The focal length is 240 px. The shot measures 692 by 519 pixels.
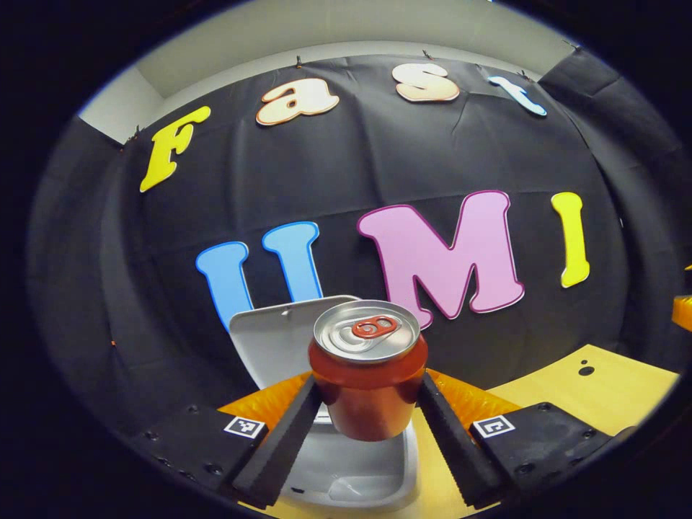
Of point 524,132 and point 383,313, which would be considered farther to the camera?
point 524,132

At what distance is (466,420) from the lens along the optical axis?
6.4 cm

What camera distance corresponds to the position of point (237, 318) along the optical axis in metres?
0.247

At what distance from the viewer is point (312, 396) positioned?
0.354 feet

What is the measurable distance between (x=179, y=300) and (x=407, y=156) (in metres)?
0.733

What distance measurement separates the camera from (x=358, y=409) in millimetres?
97

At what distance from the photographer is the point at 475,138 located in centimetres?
42.1

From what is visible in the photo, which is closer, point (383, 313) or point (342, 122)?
point (383, 313)

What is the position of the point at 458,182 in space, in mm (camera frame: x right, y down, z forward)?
(242, -198, 438)

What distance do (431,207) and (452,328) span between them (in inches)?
12.23

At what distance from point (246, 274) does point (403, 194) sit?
0.404 m

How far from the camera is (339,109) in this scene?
1.515 ft

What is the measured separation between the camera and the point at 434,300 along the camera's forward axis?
460 millimetres

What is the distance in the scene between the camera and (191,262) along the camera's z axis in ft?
1.690

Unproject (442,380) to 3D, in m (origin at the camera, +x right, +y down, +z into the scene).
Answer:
(0.054, 0.079, 0.107)

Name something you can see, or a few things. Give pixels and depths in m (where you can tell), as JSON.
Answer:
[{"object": "garbage bin", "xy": [352, 469]}, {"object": "raised lid", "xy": [276, 342], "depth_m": 0.244}, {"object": "pop can", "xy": [367, 367], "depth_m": 0.091}]

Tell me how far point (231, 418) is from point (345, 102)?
0.659 m
